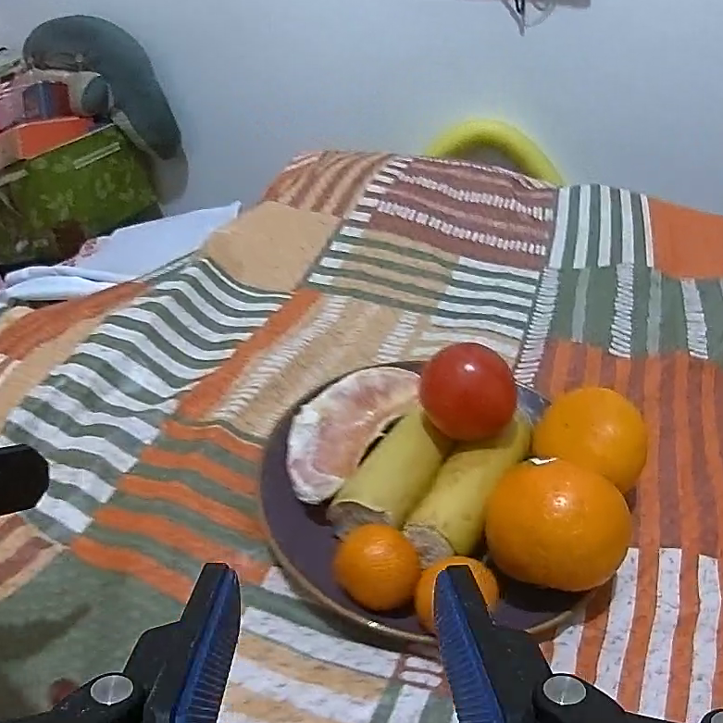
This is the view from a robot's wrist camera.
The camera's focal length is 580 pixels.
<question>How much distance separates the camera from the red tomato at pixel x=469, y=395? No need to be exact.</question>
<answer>About 26 cm.</answer>
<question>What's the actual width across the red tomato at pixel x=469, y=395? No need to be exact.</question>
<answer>About 5 cm.</answer>
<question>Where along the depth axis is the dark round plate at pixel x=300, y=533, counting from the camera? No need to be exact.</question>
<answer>About 27 cm.</answer>
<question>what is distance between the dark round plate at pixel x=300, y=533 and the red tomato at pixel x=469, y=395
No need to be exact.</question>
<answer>About 10 cm.</answer>
